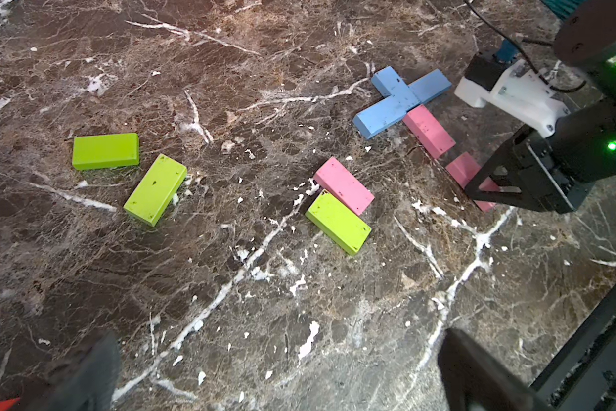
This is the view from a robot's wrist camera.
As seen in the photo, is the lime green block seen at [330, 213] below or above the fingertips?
above
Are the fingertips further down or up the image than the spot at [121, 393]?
up
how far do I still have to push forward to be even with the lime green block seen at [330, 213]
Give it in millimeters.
210 mm
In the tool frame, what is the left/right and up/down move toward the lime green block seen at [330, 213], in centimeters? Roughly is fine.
5 cm right, 11 cm down
